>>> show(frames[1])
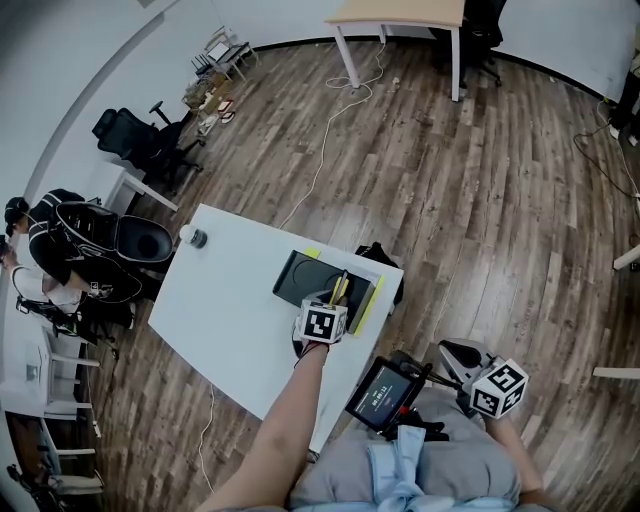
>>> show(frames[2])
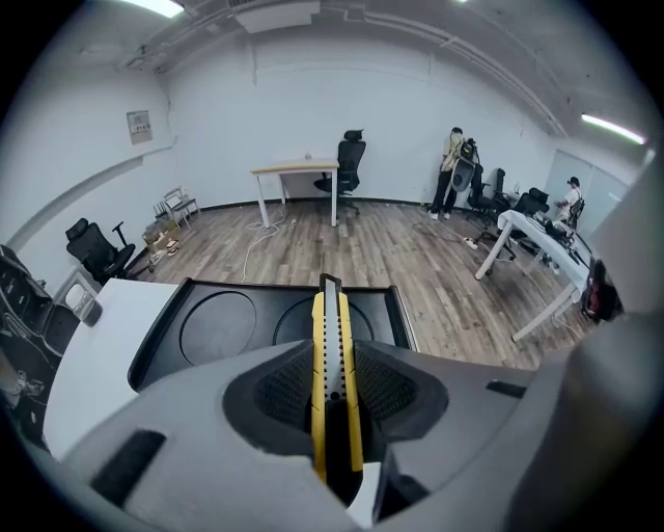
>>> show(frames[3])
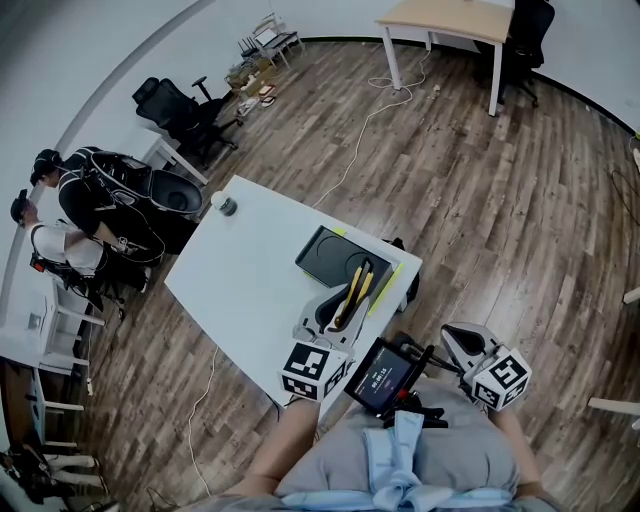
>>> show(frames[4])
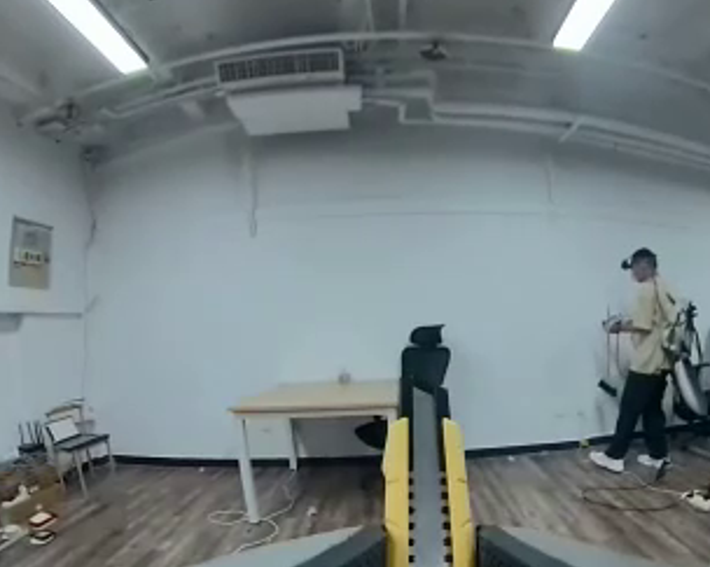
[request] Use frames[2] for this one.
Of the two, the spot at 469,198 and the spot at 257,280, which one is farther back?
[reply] the spot at 469,198
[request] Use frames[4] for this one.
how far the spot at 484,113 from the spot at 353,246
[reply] around 1.46 metres
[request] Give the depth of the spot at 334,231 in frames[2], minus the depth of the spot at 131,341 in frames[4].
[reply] -1.18 metres
